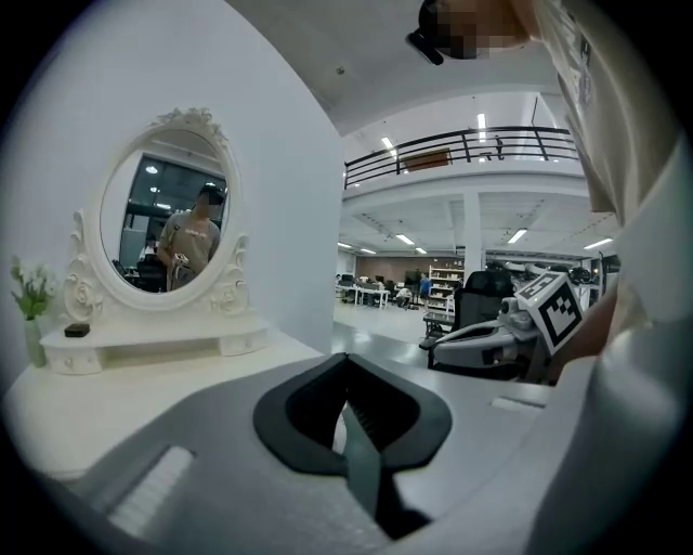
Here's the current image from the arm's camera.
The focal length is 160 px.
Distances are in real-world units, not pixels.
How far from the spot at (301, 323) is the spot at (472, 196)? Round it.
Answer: Best guess: 278 centimeters.
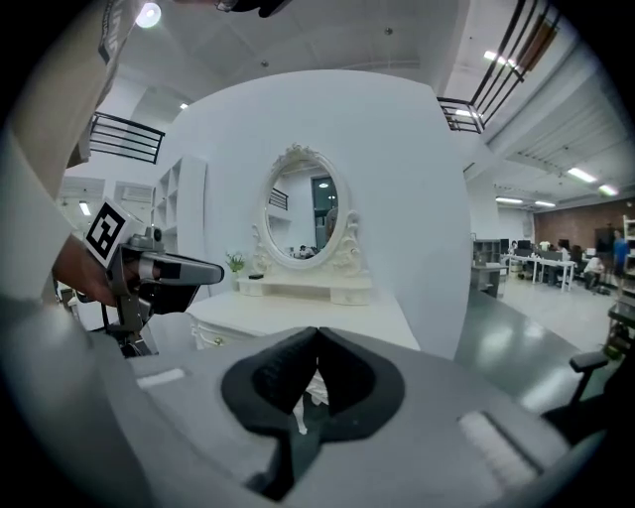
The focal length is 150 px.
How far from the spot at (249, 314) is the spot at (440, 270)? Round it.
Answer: Best guess: 92 centimeters.
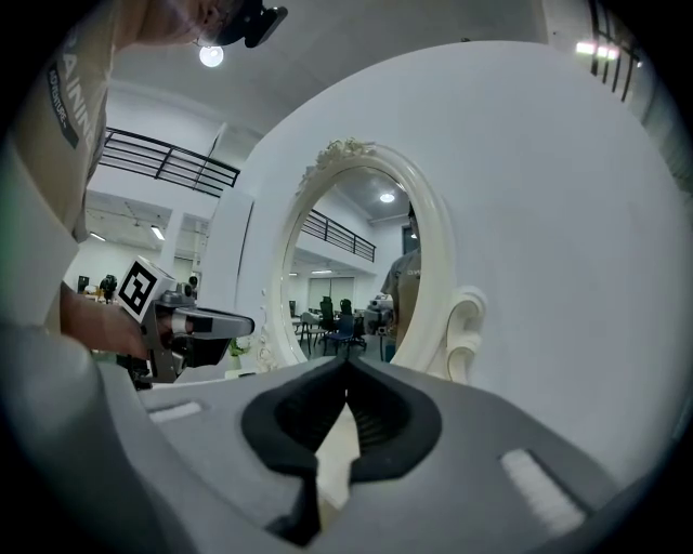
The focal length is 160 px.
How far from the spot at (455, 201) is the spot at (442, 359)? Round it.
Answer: Best guess: 25 centimeters.
